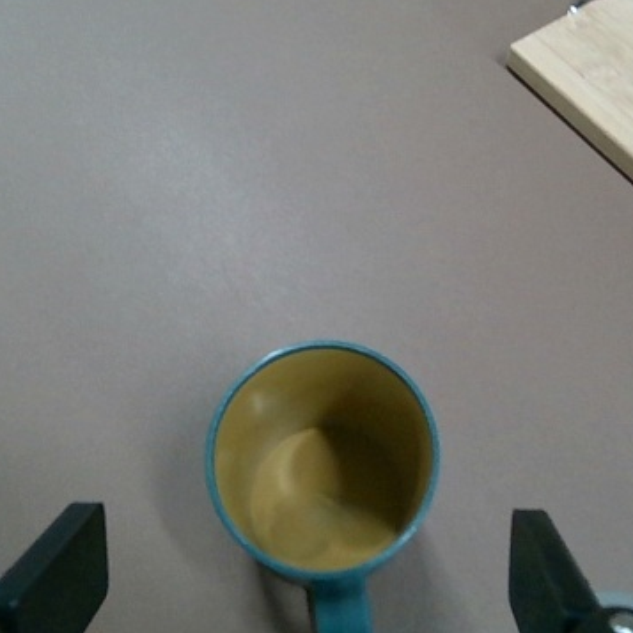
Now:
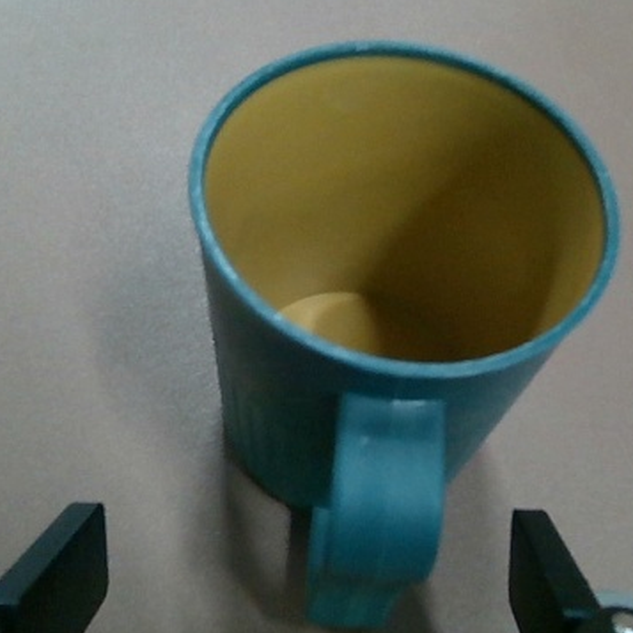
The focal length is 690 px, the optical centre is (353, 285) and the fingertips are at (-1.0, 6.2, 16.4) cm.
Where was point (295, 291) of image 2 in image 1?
[272, 444]
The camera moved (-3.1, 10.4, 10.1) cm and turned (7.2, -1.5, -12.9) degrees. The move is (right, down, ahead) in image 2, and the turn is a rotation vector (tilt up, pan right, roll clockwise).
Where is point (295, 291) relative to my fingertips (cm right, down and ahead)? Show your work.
In image 1: (272, 444)
Lens distortion: small
Corrected for the turn = (272, 444) rotated by (-7.2, 1.5, 12.9) degrees = (243, 516)
Shift in y = 516 - 291 = 225 px
Pixels from centre = 516 - 285 = 231 px
Depth = (focal length * move down - pixels from centre * move ahead) / shift = (690 * 10.4 - 231 * 10.1) / 225 = (7176 - 2333.1) / 225 = 4842.9 / 225 = 21.5 cm
Right of the camera = (x - centre x) * depth / focal length = (295 - 353) * 21.5 / 690 = -1.8 cm
Down from the camera = (y - centre y) * depth / focal length = (291 - 285) * 21.5 / 690 = 0.2 cm
Offset = (right, down, depth) - fingertips = (-1.8, 0.2, 21.5) - (-1.0, 6.2, 16.4) = (-0.8, -6.0, 5.1) cm
Between the fingers? no
